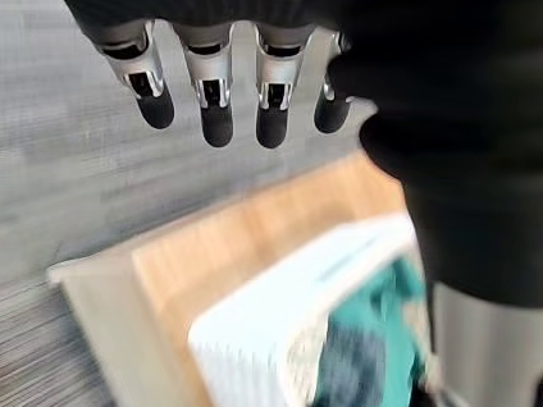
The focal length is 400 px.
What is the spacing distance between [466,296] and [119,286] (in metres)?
0.364

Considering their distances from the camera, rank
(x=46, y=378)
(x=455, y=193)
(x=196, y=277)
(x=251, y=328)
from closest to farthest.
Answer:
(x=455, y=193) < (x=251, y=328) < (x=196, y=277) < (x=46, y=378)

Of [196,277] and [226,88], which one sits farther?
[196,277]

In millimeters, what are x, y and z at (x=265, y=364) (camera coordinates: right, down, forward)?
(-4, 97, 242)

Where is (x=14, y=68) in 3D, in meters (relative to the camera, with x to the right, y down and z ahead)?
(-0.392, -0.206, 0.595)

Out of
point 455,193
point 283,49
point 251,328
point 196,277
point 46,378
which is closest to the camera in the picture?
point 455,193

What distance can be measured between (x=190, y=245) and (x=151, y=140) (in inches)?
16.75

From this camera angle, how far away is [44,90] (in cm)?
61.6

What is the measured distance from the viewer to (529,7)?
0.140ft

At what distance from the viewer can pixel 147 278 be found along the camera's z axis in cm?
32.3

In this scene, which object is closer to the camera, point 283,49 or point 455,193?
point 455,193

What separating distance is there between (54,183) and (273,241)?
0.410m

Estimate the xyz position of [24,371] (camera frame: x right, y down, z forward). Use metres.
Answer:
(-0.351, 0.240, 0.558)

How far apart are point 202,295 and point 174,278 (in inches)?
1.12

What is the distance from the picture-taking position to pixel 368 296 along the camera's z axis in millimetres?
327

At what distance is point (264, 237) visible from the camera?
385 millimetres

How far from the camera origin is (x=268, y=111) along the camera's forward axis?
0.582 feet

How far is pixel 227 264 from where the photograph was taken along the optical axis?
35.7 centimetres

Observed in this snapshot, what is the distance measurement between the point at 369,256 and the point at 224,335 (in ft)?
0.384

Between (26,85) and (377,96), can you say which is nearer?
(377,96)

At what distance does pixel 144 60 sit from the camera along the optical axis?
132 millimetres

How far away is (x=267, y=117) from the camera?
7.10 inches

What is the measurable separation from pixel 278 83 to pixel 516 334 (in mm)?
120
